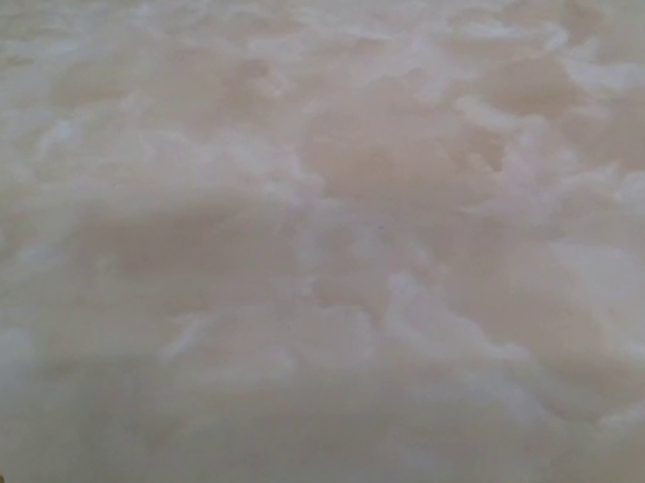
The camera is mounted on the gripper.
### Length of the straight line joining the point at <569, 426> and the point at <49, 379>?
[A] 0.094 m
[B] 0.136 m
B

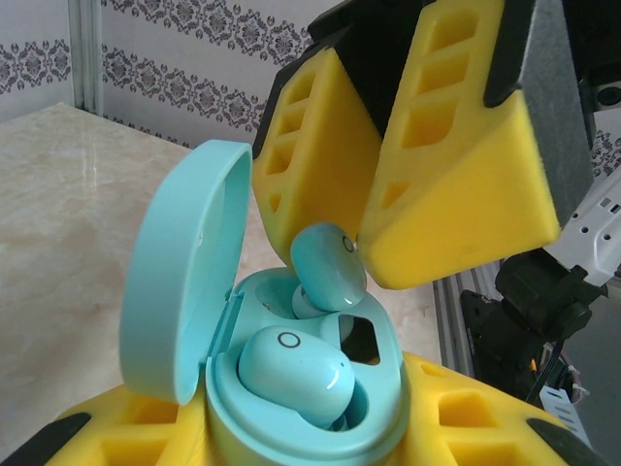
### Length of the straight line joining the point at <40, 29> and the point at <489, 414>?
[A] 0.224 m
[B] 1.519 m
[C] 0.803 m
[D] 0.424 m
C

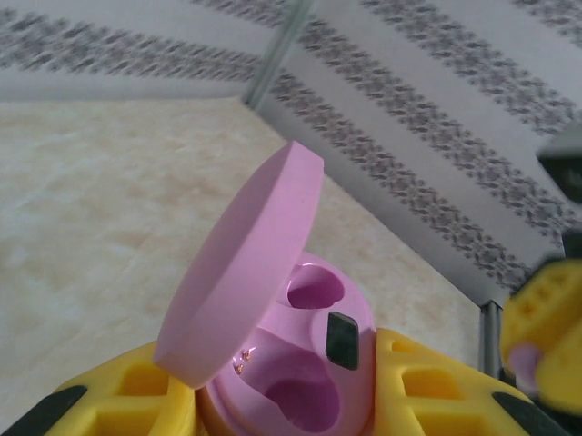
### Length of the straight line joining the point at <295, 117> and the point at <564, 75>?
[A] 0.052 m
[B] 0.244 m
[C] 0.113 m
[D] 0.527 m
D

